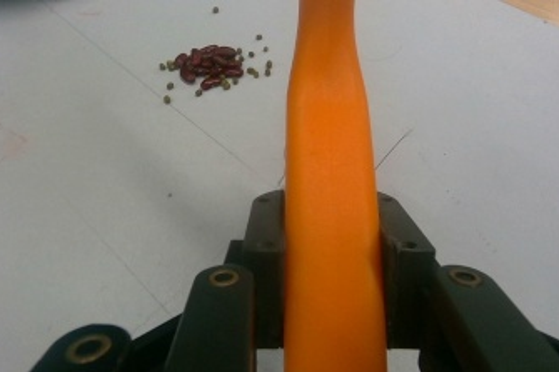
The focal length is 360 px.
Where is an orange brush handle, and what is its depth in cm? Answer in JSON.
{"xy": [329, 167], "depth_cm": 9.3}
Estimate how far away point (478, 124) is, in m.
0.257
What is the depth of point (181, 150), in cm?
23.6
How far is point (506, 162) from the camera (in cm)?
24.1
